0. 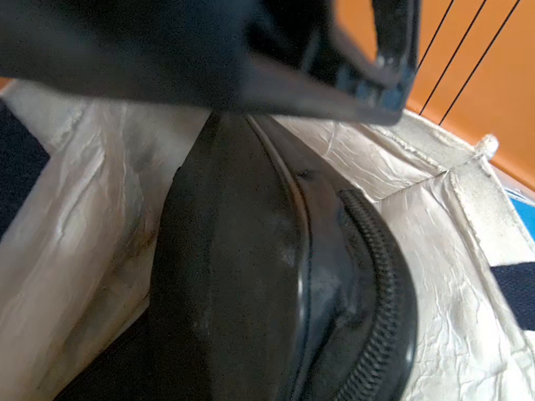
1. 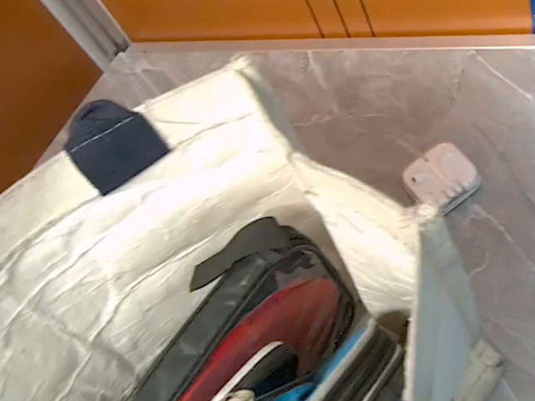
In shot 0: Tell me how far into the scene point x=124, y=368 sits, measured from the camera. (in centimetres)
26.2 cm
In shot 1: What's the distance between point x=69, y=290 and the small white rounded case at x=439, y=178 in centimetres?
30.4 cm
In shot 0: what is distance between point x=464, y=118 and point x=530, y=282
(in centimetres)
44.6 cm
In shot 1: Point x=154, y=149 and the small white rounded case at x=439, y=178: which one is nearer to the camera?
point x=154, y=149
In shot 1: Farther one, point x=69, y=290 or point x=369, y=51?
point x=369, y=51
